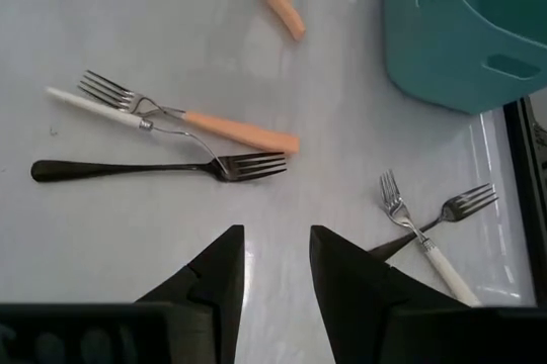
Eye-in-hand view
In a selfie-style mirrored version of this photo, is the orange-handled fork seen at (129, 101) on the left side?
No
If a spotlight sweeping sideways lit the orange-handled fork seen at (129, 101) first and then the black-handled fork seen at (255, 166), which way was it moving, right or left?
Right
